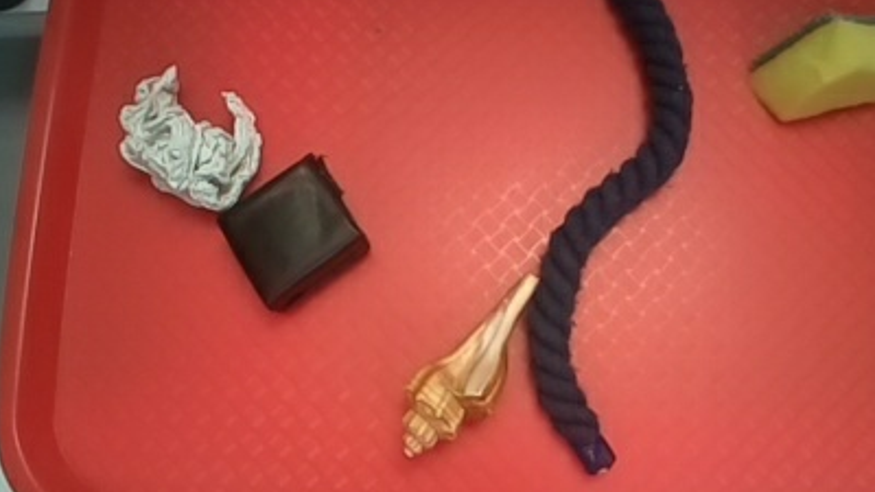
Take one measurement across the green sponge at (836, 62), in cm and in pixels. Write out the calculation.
Actual size: about 4.0 cm
Edge pixels: (826, 16), (846, 108)
Size in the image = sqrt((846 - 826)^2 + (108 - 16)^2) = 94 px
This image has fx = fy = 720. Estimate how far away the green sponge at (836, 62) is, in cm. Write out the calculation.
Distance = focal length * actual size / size in the image = 720 * 4.0 / 94 = 30.6 cm
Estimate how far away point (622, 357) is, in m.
0.299
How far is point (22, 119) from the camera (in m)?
0.310
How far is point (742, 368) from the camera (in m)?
0.299
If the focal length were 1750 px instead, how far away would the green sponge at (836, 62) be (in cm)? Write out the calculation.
Distance = focal length * actual size / size in the image = 1750 * 4.0 / 94 = 74.5 cm
